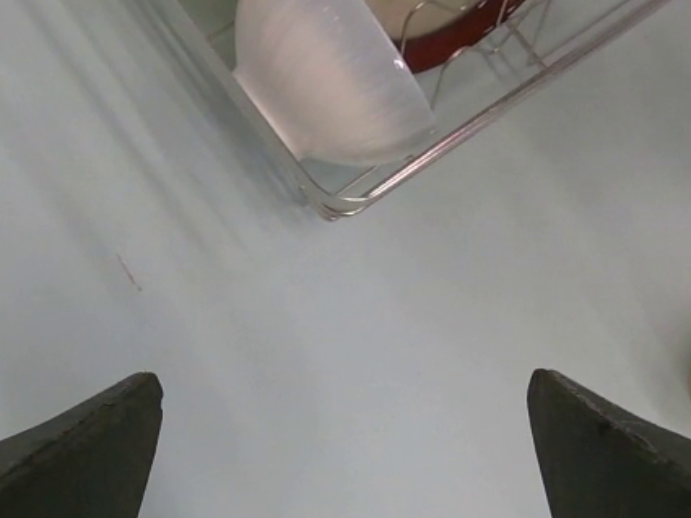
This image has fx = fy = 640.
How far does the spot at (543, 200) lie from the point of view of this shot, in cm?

It's roughly 40.4 centimetres from the lens.

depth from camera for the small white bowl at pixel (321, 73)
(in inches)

About 10.6 inches.

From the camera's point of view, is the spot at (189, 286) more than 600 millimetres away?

nope

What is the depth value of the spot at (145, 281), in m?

About 0.353 metres from the camera.

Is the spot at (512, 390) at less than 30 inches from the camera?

yep

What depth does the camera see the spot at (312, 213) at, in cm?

Looks like 37.8 centimetres.

